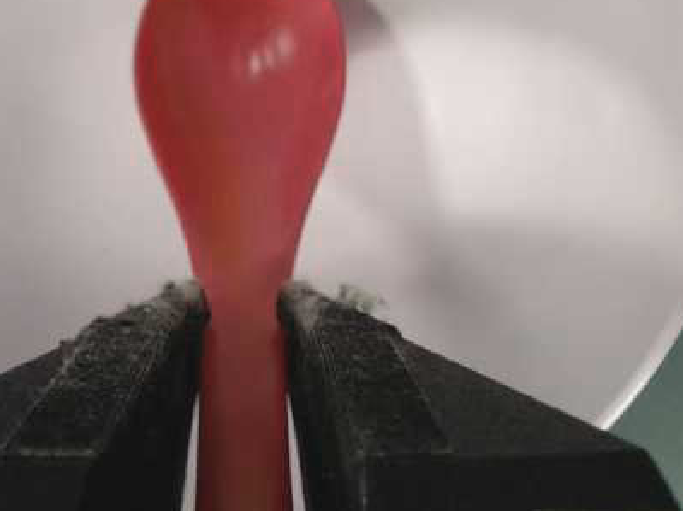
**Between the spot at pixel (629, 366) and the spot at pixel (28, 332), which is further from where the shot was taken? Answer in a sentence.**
Of the spot at pixel (28, 332) and the spot at pixel (629, 366), the more remote from the camera is the spot at pixel (28, 332).

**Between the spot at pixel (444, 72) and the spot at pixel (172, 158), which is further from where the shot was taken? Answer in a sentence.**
Of the spot at pixel (172, 158) and the spot at pixel (444, 72), the more remote from the camera is the spot at pixel (444, 72).

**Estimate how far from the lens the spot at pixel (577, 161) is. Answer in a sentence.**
The spot at pixel (577, 161) is at a depth of 19.8 centimetres.

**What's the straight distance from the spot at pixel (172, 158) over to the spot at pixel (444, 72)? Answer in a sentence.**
The estimated distance from the spot at pixel (444, 72) to the spot at pixel (172, 158) is 6.4 centimetres.

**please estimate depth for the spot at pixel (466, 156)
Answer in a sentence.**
Judging by eye, the spot at pixel (466, 156) is 21.9 centimetres from the camera.

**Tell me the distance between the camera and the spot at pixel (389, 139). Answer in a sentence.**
The distance from the camera to the spot at pixel (389, 139) is 22.4 centimetres.

